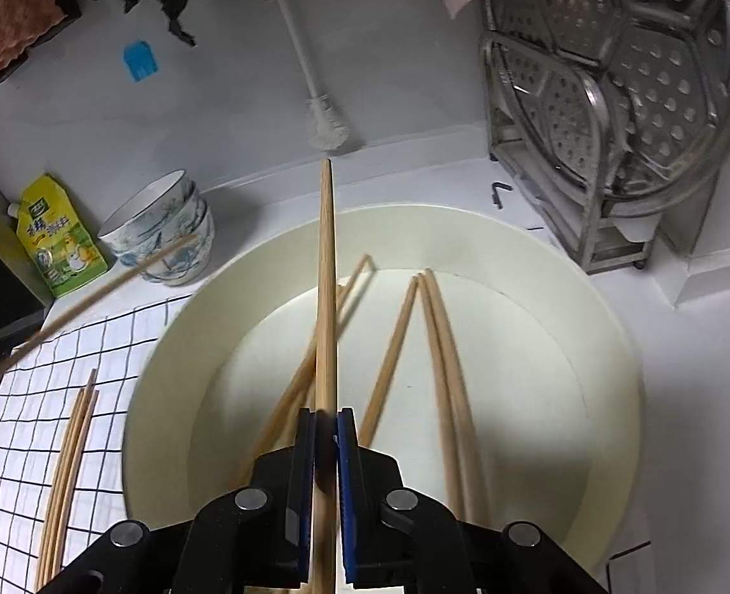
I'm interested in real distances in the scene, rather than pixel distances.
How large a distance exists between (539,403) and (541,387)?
11 millimetres

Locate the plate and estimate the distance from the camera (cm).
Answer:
[577,383], 21.8 cm

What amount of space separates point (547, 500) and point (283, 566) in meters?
0.176

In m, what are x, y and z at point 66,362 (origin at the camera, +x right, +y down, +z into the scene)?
(-0.351, 0.070, 0.361)

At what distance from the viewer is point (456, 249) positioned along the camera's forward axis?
280 millimetres

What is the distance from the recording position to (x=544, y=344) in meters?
0.241

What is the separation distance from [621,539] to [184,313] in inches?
12.78

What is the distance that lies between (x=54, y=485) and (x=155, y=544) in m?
0.342

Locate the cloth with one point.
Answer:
[2, 504]

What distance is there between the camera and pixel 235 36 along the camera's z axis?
331mm

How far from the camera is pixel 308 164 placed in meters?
0.448

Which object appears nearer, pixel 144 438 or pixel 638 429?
pixel 638 429

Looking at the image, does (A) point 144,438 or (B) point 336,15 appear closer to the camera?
(A) point 144,438

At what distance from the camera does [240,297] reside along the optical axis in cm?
28.7

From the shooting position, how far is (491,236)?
25.6 cm

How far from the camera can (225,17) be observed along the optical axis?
1.023 ft

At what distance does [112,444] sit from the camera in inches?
11.01

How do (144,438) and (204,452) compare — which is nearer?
(144,438)

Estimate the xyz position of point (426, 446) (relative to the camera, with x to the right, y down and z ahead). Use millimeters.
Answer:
(37, 86, 215)
